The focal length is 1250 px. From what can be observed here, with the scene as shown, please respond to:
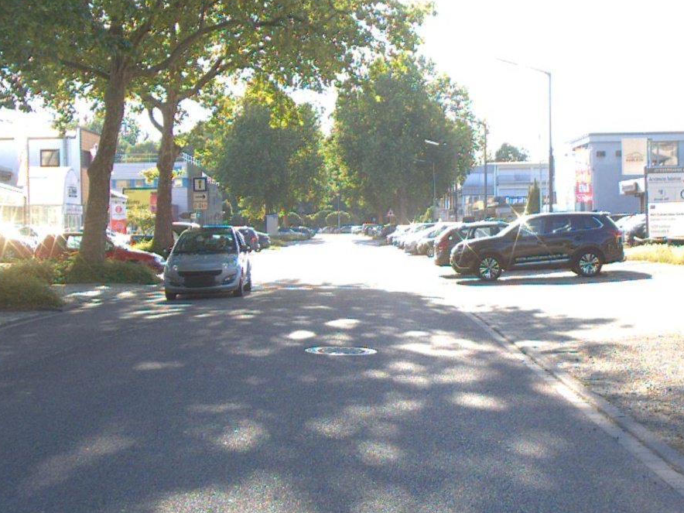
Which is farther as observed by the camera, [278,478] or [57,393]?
[57,393]

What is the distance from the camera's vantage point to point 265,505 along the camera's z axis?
711 cm

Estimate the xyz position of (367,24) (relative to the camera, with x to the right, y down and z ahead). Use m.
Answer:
(0.73, -6.49, 36.54)

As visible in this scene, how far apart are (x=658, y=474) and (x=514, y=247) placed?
2547 centimetres

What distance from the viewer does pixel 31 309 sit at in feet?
78.2

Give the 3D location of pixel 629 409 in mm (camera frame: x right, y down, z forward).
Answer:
(2436, 1237, 10524)

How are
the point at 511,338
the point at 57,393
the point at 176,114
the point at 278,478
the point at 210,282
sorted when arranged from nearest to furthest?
the point at 278,478 → the point at 57,393 → the point at 511,338 → the point at 210,282 → the point at 176,114

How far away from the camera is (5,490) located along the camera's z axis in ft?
25.1

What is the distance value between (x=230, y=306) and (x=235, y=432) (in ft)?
45.6

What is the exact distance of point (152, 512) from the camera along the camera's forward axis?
6907 millimetres

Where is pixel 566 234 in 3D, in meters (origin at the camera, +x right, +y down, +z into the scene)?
(6.01, -0.57, 33.19)

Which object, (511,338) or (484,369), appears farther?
(511,338)

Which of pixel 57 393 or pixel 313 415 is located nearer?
pixel 313 415

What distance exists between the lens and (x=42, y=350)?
16.3 meters

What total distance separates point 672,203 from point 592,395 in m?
47.0

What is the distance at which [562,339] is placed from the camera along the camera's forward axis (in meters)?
16.3

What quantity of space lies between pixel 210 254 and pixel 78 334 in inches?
377

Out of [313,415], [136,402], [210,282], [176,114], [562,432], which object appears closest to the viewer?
[562,432]

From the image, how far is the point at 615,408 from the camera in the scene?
34.5 ft

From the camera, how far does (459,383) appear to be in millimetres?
12350

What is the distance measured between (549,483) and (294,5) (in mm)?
27644

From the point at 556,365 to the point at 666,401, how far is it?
2.72 m

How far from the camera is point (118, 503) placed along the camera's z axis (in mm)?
7155
